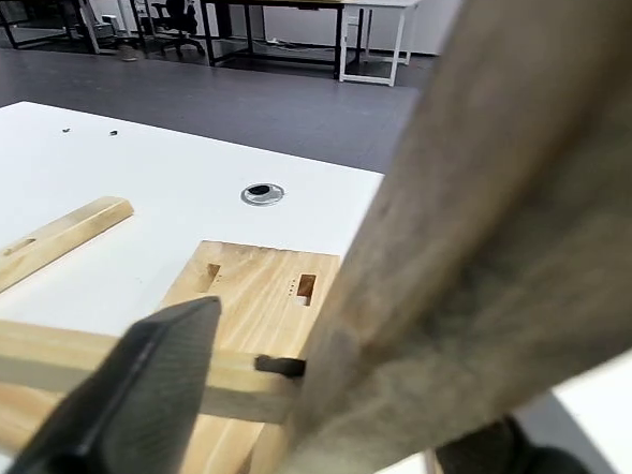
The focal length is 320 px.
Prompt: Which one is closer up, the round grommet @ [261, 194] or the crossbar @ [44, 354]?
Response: the crossbar

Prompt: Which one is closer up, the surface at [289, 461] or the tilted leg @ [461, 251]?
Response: the tilted leg @ [461, 251]

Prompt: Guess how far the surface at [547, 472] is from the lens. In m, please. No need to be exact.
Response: 0.05 meters

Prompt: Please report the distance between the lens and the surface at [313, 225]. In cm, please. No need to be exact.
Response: 34 centimeters

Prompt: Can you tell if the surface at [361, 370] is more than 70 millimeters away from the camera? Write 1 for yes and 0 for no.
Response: 0

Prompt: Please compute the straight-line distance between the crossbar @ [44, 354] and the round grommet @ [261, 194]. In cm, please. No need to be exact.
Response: 30 centimeters

